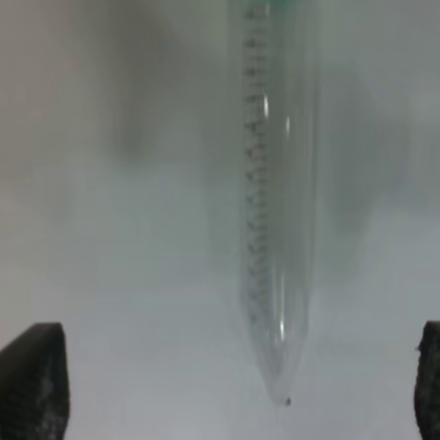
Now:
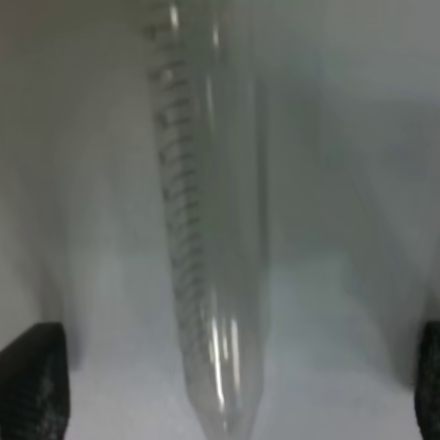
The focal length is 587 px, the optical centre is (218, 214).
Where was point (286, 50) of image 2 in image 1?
[328, 78]
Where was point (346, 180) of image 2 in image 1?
[368, 171]
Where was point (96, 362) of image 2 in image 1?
[177, 308]
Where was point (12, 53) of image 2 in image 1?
[144, 76]
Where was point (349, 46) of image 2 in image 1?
[371, 77]
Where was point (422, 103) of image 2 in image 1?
[422, 117]
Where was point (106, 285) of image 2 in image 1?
[190, 246]
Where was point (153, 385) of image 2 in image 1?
[217, 330]
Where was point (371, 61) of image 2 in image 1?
[386, 87]
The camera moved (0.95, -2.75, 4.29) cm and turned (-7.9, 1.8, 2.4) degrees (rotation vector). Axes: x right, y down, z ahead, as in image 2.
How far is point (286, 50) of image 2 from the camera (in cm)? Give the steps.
In image 1: (328, 78)
Lens distortion: small
Without the rotation = (328, 78) rotated by (7.9, -1.8, -2.4) degrees = (306, -14)
Shift in y = -14 − 50 = -64 px
Pixels from centre = -14 − 214 = -228 px
Depth = (focal length × move down − pixels from centre × move ahead) / shift = (587 × (-2.75) − (-228) × 4.29) / (-64) = (-1614.25 − (-978.12)) / (-64) = -636.13 / (-64) = 9.9 cm
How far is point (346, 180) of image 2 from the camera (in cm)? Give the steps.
In image 1: (368, 171)
Lens distortion: small
Without the rotation = (368, 171) rotated by (7.9, -1.8, -2.4) degrees = (348, 83)
Shift in y = 83 − 180 = -97 px
Pixels from centre = 83 − 214 = -131 px
Depth = (focal length × move down − pixels from centre × move ahead) / shift = (587 × (-2.75) − (-131) × 4.29) / (-97) = (-1614.25 − (-561.99)) / (-97) = -1052.26 / (-97) = 10.8 cm
